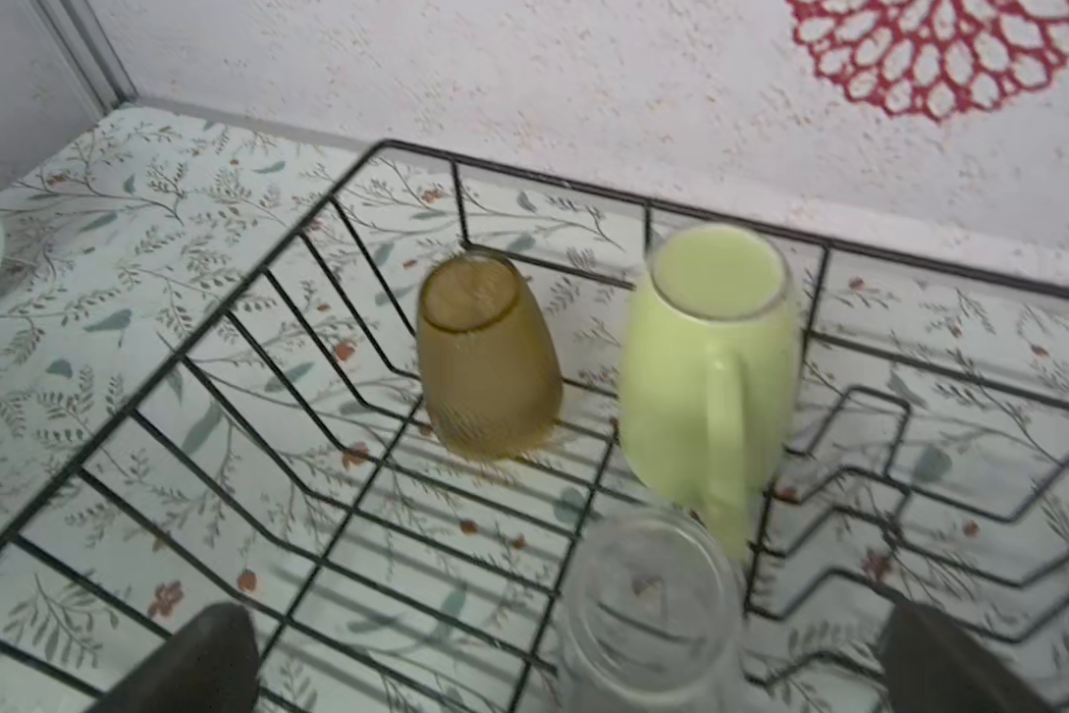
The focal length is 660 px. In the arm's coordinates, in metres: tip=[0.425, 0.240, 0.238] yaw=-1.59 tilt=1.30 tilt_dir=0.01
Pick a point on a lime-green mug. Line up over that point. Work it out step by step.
Lime-green mug: at (709, 358)
Spot straight below the gripper: below the image
Error right in the image ≈ 0.041 m
Error up in the image ≈ 0.130 m
Image right, in the arm's axes = (cos(yaw), sin(yaw)) = (cos(-1.59), sin(-1.59)) = (-0.019, -1.000)
Image up, in the arm's axes = (-sin(yaw), cos(yaw)) = (1.000, -0.019)
Move = error right × image right + error up × image up = 0.041 × (-0.019, -1.000) + 0.130 × (1.000, -0.019) = (0.129, -0.043) m
Target = tip + move = (0.425, 0.240) + (0.129, -0.043) = (0.554, 0.197) m
Length of the move = √(0.129² + (-0.043)²) = 0.136 m
Lined up before the move (within 0.02 m)? 0.136 ≥ 0.02, so no
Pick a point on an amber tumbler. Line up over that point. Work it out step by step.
Amber tumbler: at (486, 350)
Spot straight below the gripper: below the image
Error right in the image ≈ -0.054 m
Error up in the image ≈ 0.163 m
Image right, in the arm's axes = (cos(yaw), sin(yaw)) = (cos(-1.59), sin(-1.59)) = (-0.019, -1.000)
Image up, in the arm's axes = (-sin(yaw), cos(yaw)) = (1.000, -0.019)
Move = error right × image right + error up × image up = -0.054 × (-0.019, -1.000) + 0.163 × (1.000, -0.019) = (0.164, 0.051) m
Target = tip + move = (0.425, 0.240) + (0.164, 0.051) = (0.589, 0.291) m
Length of the move = √(0.164² + 0.051²) = 0.172 m
Lined up before the move (within 0.02 m)? 0.172 ≥ 0.02, so no
